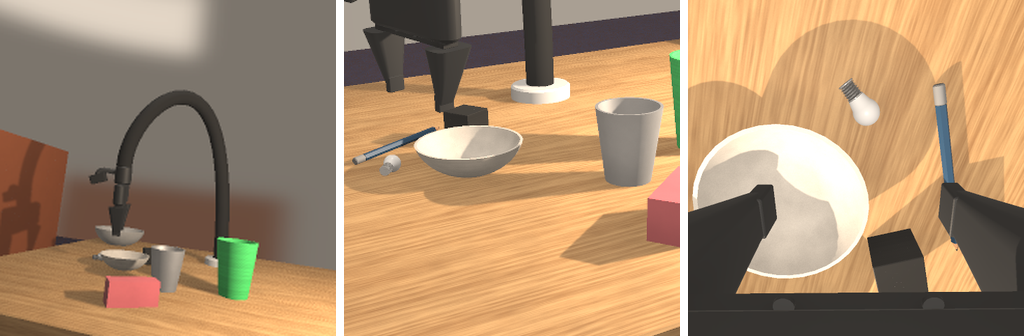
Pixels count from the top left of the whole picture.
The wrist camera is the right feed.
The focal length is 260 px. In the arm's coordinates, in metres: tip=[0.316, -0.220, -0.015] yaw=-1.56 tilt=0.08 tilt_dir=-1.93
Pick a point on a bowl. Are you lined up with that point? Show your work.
Bowl: at (802, 194)
Spot straight below the gripper: (852, 169)
Error right in the picture ≈ -0.039 m
Error up in the picture ≈ -0.030 m
Picture right, in the arm's axes = (cos(yaw), sin(yaw)) = (cos(-1.56), sin(-1.56)) = (0.011, -1.000)
Picture up, in the arm's axes = (-sin(yaw), cos(yaw)) = (1.000, 0.011)
Move = error right × picture right + error up × picture up = -0.039 × (0.011, -1.000) + (-0.030) × (1.000, 0.011) = (-0.030, 0.039) m
Goal = tip + move = (0.316, -0.220) + (-0.030, 0.039) = (0.286, -0.181) m
Distance to move = √((-0.030)² + 0.039²) = 0.049 m
Lined up (within 0.02 m)? 0.049 ≥ 0.02, so no
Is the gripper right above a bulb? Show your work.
Bulb: at (861, 104)
Spot straight below the gripper: (852, 169)
Error right in the picture ≈ 0.007 m
Error up in the picture ≈ 0.042 m
Picture right, in the arm's axes = (cos(yaw), sin(yaw)) = (cos(-1.56), sin(-1.56)) = (0.011, -1.000)
Picture up, in the arm's axes = (-sin(yaw), cos(yaw)) = (1.000, 0.011)
Move = error right × picture right + error up × picture up = 0.007 × (0.011, -1.000) + 0.042 × (1.000, 0.011) = (0.042, -0.007) m
Goal = tip + move = (0.316, -0.220) + (0.042, -0.007) = (0.358, -0.227) m
Distance to move = √(0.042² + (-0.007)²) = 0.043 m
Lined up (within 0.02 m)? 0.043 ≥ 0.02, so no
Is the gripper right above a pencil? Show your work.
Pencil: at (944, 136)
Spot straight below the gripper: (852, 169)
Error right in the picture ≈ 0.072 m
Error up in the picture ≈ 0.015 m
Picture right, in the arm's axes = (cos(yaw), sin(yaw)) = (cos(-1.56), sin(-1.56)) = (0.011, -1.000)
Picture up, in the arm's axes = (-sin(yaw), cos(yaw)) = (1.000, 0.011)
Move = error right × picture right + error up × picture up = 0.072 × (0.011, -1.000) + 0.015 × (1.000, 0.011) = (0.016, -0.072) m
Goal = tip + move = (0.316, -0.220) + (0.016, -0.072) = (0.332, -0.292) m
Distance to move = √(0.016² + (-0.072)²) = 0.074 m
Lined up (within 0.02 m)? 0.074 ≥ 0.02, so no
